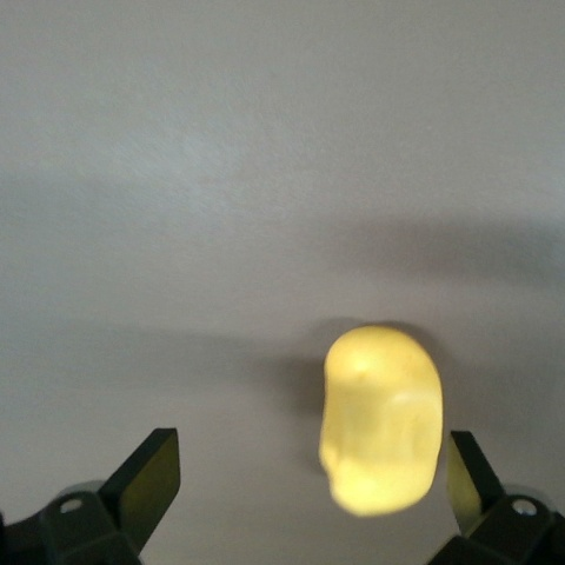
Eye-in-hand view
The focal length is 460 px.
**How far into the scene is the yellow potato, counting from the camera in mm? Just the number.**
187

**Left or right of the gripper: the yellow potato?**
right

